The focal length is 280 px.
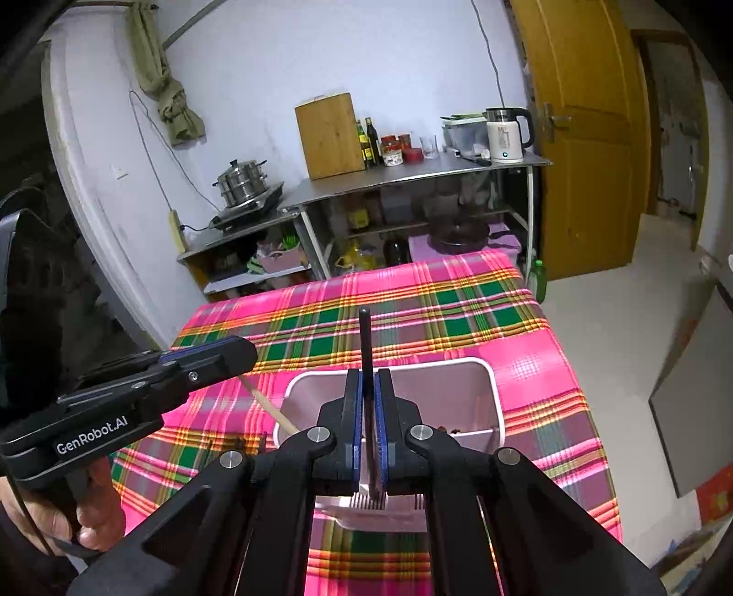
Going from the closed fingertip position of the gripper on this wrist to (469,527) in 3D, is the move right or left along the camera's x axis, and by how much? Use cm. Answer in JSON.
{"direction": "right", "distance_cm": 2.2}

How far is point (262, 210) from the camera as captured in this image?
1.169 meters

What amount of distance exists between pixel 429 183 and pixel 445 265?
1.005 meters

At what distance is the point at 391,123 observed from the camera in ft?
4.093

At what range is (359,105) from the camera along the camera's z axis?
1196 millimetres

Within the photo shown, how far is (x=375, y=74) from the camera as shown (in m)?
1.079

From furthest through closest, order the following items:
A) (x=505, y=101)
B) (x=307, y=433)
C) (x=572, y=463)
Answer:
1. (x=505, y=101)
2. (x=572, y=463)
3. (x=307, y=433)

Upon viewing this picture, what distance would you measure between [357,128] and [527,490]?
152.0cm

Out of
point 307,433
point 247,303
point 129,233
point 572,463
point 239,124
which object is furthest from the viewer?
point 239,124

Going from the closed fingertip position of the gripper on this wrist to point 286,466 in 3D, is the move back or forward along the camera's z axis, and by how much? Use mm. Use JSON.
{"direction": "back", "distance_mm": 65}

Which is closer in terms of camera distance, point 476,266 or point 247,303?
point 476,266

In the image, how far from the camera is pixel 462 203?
135.4 cm

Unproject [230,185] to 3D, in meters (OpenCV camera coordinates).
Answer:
(-0.657, -0.601, 1.177)

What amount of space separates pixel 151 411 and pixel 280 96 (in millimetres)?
1656

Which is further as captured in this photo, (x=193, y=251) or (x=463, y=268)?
(x=193, y=251)

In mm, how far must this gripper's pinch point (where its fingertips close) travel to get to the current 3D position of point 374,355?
265

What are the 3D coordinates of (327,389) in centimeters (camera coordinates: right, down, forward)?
(-3.0, 6.6, 22.1)

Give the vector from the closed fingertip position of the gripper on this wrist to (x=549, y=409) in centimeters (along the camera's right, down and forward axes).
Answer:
(20.6, 7.7, 12.3)

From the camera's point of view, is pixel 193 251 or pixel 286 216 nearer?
pixel 286 216

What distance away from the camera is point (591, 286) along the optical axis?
124.3cm

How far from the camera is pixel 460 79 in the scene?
41.22 inches

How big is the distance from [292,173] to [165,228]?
775 mm

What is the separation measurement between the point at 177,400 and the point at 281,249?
1245 millimetres

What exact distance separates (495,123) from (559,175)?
1.445ft

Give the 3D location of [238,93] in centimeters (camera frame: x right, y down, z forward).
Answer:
(-71.5, -121.1, 113.0)

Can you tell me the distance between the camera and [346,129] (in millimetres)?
1229

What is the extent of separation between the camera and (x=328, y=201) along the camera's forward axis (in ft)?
4.532
